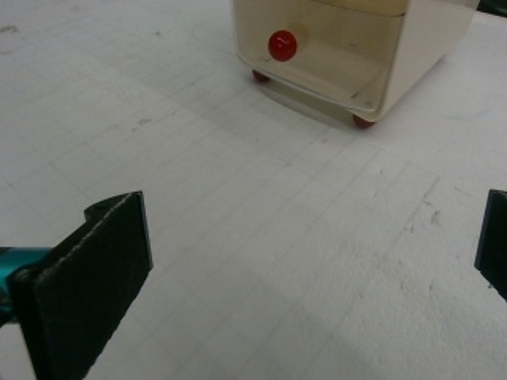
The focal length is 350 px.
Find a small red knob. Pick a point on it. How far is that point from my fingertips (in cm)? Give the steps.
Where the fingertips would meet: pixel (302, 216), depth ≈ 11.2 cm
Small red knob: pixel (284, 40), depth ≈ 19.7 cm
Ahead = object depth − fingertip depth = 19.7 − 11.2 = 8.5 cm
Right of the fingertips ≈ -0.3 cm
Down from the fingertips ≈ -9.5 cm
Straight-line distance = √(ahead² + right² + down²) = √(8.5² + (-0.3)² + (-9.5)²) = 12.8 cm
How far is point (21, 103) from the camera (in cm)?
25.8
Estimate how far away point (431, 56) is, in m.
0.237
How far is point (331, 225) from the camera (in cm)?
18.2
